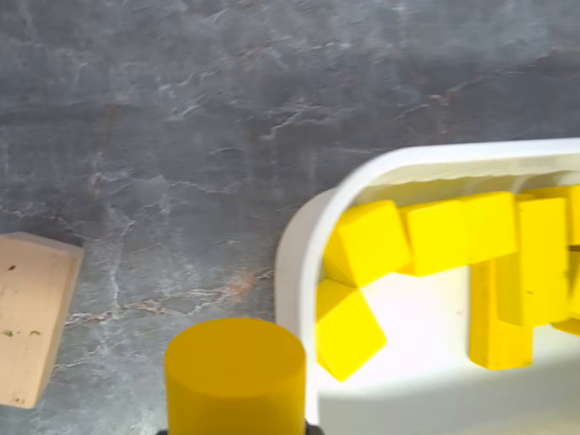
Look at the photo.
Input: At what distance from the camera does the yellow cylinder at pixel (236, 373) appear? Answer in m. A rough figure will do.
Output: 0.07 m
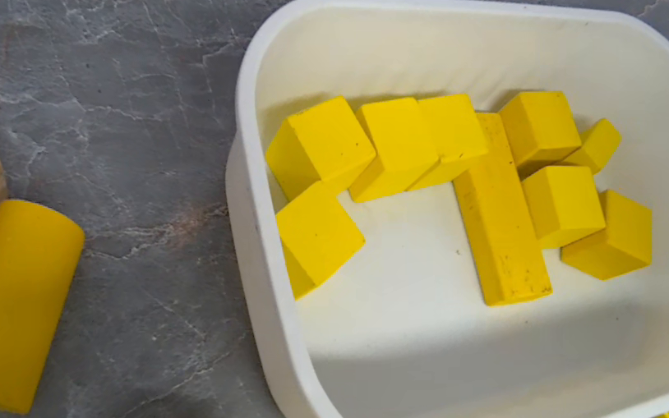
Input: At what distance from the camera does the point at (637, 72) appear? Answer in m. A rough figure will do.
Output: 0.30 m
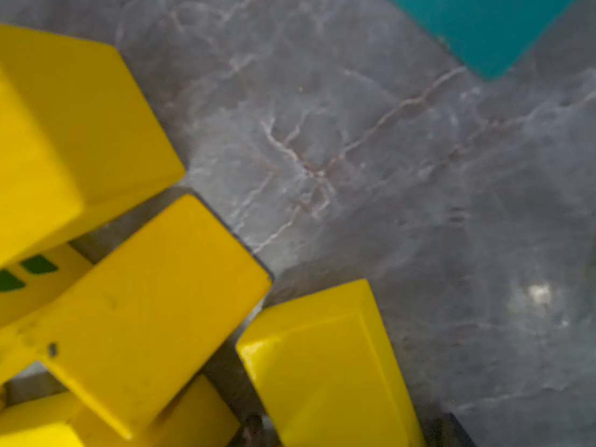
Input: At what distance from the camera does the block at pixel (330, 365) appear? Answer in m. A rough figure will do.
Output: 0.08 m
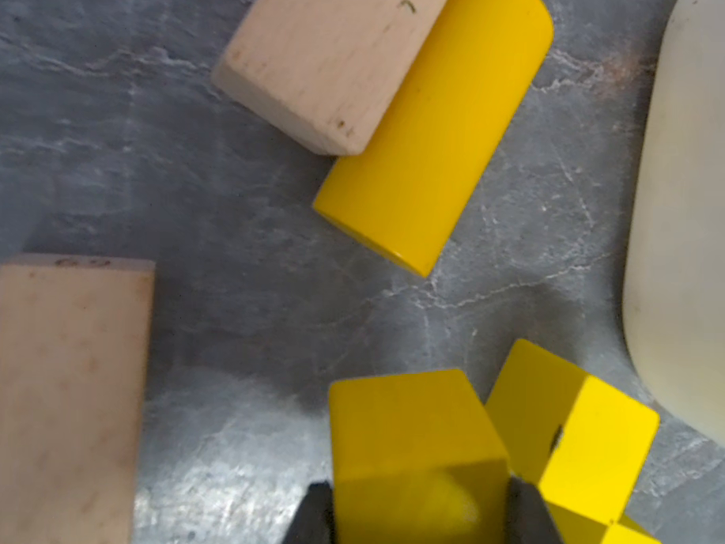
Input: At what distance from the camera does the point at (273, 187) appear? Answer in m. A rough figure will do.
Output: 0.12 m
